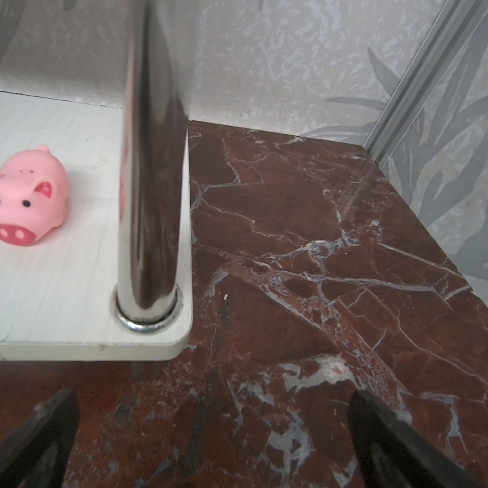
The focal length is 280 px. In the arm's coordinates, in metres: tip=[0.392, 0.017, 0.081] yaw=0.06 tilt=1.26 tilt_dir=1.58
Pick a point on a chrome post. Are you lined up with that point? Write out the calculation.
Chrome post: at (151, 169)
Where the gripper would land if lowered vertically: (186, 452)
Gap right in the image ≈ -0.022 m
Gap up in the image ≈ 0.026 m
Image right, in the arm's axes = (cos(yaw), sin(yaw)) = (cos(0.06), sin(0.06)) = (0.998, 0.060)
Image up, in the arm's axes = (-sin(yaw), cos(yaw)) = (-0.060, 0.998)
Move = gap right × image right + gap up × image up = -0.022 × (0.998, 0.060) + 0.026 × (-0.060, 0.998) = (-0.024, 0.025) m
Target = tip + move = (0.392, 0.017) + (-0.024, 0.025) = (0.368, 0.042) m
Distance to move = √((-0.024)² + 0.025²) = 0.035 m
Lined up (within 0.02 m)? 0.035 ≥ 0.02, so no
